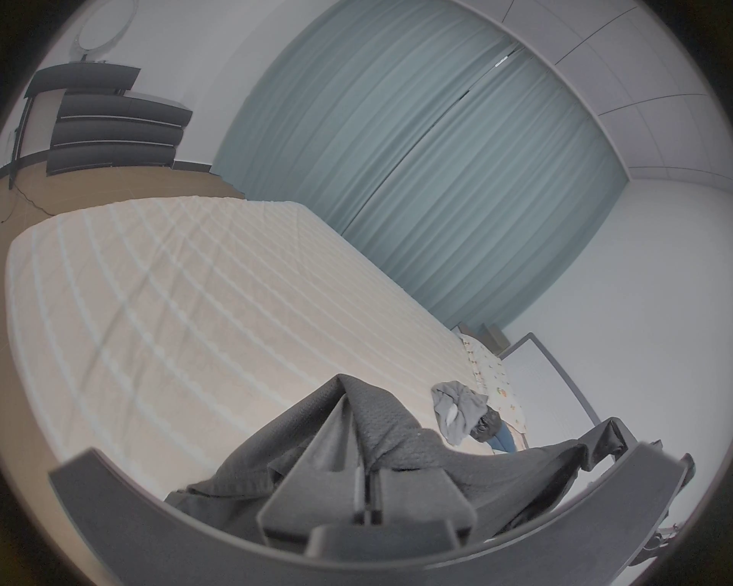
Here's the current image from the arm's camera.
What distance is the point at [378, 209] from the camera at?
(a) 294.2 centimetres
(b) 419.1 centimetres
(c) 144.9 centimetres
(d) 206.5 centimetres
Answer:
(c) 144.9 centimetres
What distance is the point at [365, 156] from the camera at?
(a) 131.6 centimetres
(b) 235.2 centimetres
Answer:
(a) 131.6 centimetres
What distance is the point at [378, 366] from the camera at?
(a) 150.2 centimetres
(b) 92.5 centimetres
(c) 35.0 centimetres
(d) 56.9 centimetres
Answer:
(d) 56.9 centimetres
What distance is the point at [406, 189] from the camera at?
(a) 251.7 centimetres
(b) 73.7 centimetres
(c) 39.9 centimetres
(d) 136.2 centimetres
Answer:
(d) 136.2 centimetres
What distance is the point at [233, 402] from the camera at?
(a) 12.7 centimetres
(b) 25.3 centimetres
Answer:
(b) 25.3 centimetres
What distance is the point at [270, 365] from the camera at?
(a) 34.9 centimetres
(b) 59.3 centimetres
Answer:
(a) 34.9 centimetres
